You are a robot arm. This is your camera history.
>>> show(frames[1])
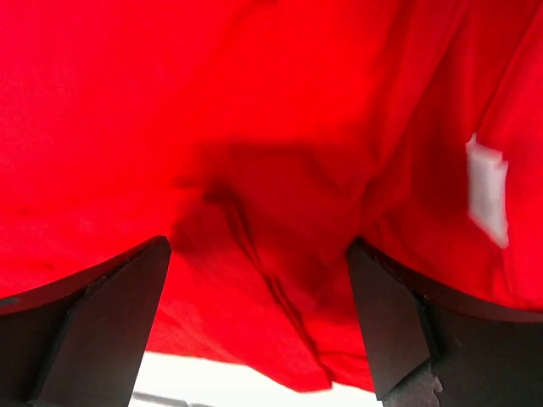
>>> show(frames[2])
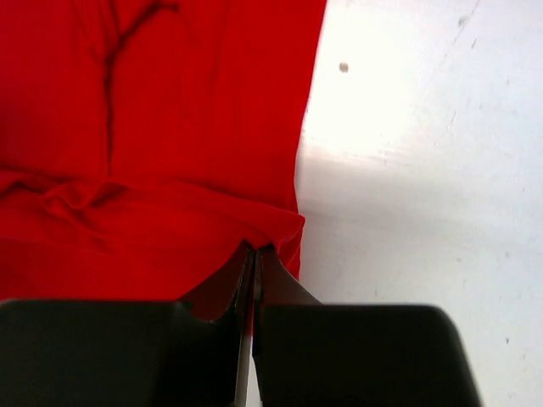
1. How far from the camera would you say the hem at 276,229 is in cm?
The hem at 276,229 sits about 19 cm away.
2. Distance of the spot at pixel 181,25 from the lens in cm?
It's about 21 cm away.
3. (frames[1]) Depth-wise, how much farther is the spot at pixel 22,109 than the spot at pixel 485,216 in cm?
About 2 cm further away.
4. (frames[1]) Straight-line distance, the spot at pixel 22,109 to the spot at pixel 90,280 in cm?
It comes to 10 cm.
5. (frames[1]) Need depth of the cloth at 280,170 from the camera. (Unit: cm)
Depth: 13 cm.
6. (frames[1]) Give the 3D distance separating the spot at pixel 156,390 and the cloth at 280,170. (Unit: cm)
Close to 27 cm.
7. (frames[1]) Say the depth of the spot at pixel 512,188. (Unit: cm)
Somewhere near 12 cm.
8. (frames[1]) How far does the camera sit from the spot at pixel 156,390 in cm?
Close to 30 cm.
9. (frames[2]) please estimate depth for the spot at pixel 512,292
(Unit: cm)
It's 22 cm away.
